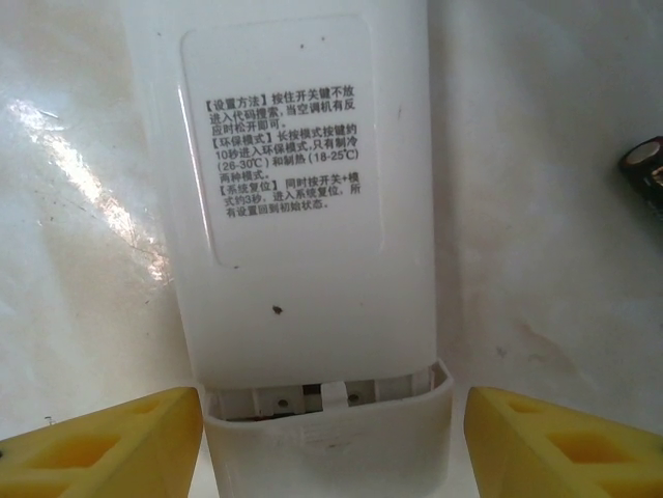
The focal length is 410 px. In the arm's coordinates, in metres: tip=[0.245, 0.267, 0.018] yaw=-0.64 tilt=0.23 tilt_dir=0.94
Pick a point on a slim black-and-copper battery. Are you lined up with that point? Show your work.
Slim black-and-copper battery: at (640, 165)
Spot straight below the gripper: (334, 407)
Offset right in the image ≈ 0.064 m
Offset up in the image ≈ 0.054 m
Image right, in the arm's axes = (cos(yaw), sin(yaw)) = (cos(-0.64), sin(-0.64)) = (0.802, -0.597)
Image up, in the arm's axes = (-sin(yaw), cos(yaw)) = (0.597, 0.802)
Move = offset right · image right + offset up · image up = 0.064 · (0.802, -0.597) + 0.054 · (0.597, 0.802) = (0.084, 0.005) m
New position = tip + move = (0.245, 0.267) + (0.084, 0.005) = (0.329, 0.272) m
Distance to move = √(0.084² + 0.005²) = 0.084 m
Lined up (within 0.02 m)? 0.084 ≥ 0.02, so no
